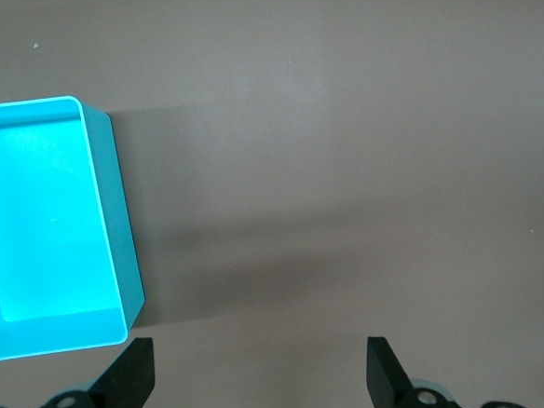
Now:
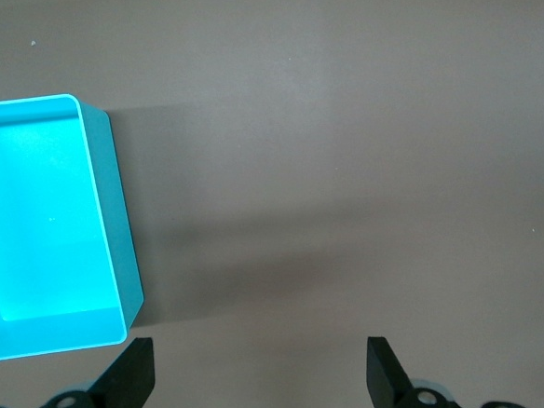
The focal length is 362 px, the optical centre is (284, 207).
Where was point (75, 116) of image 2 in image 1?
[78, 118]
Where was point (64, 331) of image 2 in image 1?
[65, 331]
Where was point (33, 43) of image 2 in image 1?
[35, 46]
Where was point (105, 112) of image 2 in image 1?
[107, 114]
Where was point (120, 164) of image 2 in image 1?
[121, 165]
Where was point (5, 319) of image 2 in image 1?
[6, 319]
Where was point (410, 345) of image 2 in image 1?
[410, 345]
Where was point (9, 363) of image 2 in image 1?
[11, 364]
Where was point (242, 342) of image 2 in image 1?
[243, 342]
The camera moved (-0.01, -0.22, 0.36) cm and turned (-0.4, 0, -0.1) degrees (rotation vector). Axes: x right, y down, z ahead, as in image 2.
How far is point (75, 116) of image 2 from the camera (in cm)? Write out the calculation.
Same point in image 1: (78, 118)
Lens distortion: small
Corrected for the turn = (78, 118) rotated by (0.4, 0, 0.1) degrees = (78, 115)
Shift in x = 78 - 75 = 3 px, too small to triangulate
Estimated depth: about 50.1 cm
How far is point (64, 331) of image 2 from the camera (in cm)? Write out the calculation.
Same point in image 1: (65, 331)
Lens distortion: small
Corrected for the turn = (65, 331) rotated by (0.4, 0, 0.1) degrees = (65, 328)
Shift in y = 328 - 331 = -3 px, too small to triangulate
Estimated depth: about 51.4 cm
